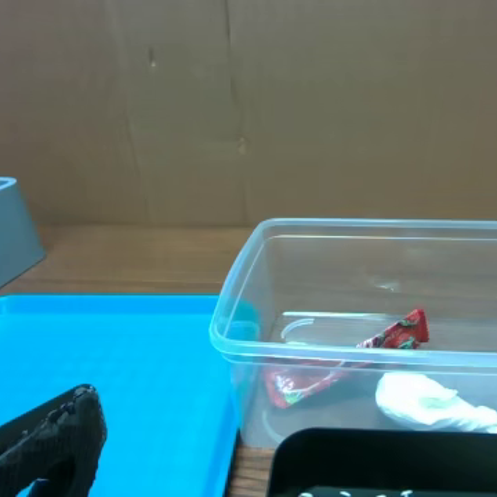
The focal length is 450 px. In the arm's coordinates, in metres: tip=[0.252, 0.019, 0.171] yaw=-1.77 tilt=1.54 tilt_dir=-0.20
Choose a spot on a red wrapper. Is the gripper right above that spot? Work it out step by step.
Red wrapper: at (293, 384)
Where the gripper would land: below the image
Error right in the image ≈ -0.015 m
Error up in the image ≈ 0.134 m
Image right, in the arm's axes = (cos(yaw), sin(yaw)) = (cos(-1.77), sin(-1.77)) = (-0.198, -0.980)
Image up, in the arm's axes = (-sin(yaw), cos(yaw)) = (0.980, -0.198)
Move = error right × image right + error up × image up = -0.015 × (-0.198, -0.980) + 0.134 × (0.980, -0.198) = (0.134, -0.012) m
Goal = tip + move = (0.252, 0.019) + (0.134, -0.012) = (0.386, 0.007) m
Distance to move = √(0.134² + (-0.012)²) = 0.135 m
Lined up (within 0.02 m)? 0.135 ≥ 0.02, so no
